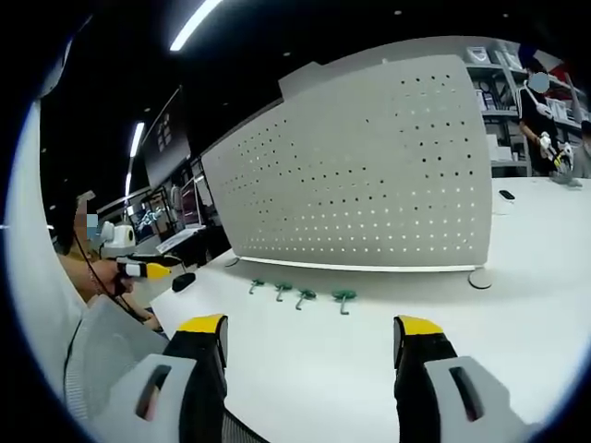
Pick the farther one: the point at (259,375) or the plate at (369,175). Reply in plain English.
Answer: The plate at (369,175) is further.
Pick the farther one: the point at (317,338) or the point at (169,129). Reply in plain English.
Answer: The point at (169,129) is further.
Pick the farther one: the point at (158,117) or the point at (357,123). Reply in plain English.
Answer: The point at (158,117) is further.
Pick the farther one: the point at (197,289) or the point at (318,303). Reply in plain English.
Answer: The point at (197,289) is further.
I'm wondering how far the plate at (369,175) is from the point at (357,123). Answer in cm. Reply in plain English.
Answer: Best guess: 9.2 centimeters.
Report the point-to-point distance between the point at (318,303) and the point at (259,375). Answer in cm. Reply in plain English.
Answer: The distance is about 17.0 centimeters.
